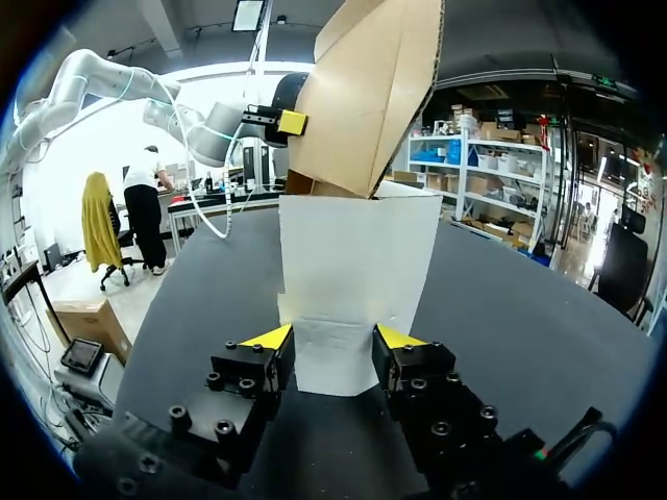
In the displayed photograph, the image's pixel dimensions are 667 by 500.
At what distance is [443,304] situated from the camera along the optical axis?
0.23 metres

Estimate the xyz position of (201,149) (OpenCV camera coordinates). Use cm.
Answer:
(-30.0, -22.5, 38.8)

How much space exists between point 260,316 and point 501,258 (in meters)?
0.45

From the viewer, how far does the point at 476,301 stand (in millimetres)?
233

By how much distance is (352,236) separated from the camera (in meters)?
0.09

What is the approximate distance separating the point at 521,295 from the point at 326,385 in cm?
30.4

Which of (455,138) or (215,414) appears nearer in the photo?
(215,414)

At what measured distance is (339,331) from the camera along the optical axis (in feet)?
0.35

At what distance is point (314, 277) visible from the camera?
0.10 metres

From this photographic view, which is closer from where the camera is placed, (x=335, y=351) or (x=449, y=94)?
(x=335, y=351)

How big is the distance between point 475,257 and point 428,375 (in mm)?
381

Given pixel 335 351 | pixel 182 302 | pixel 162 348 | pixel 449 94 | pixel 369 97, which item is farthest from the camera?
pixel 449 94

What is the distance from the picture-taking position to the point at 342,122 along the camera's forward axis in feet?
0.36

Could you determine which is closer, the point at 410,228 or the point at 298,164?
the point at 410,228

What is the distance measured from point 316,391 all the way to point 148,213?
211.0 cm

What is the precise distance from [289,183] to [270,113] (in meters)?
0.10

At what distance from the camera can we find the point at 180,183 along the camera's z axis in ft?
7.80

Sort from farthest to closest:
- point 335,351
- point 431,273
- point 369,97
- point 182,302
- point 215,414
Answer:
point 431,273, point 182,302, point 335,351, point 369,97, point 215,414

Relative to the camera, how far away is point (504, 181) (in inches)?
79.45

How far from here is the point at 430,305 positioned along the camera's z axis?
232mm

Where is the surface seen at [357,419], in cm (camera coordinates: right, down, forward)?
(1.5, 11.1, 11.3)

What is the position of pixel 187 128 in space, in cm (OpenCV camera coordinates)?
(-36.5, -29.8, 38.6)

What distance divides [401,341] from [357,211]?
0.06 meters
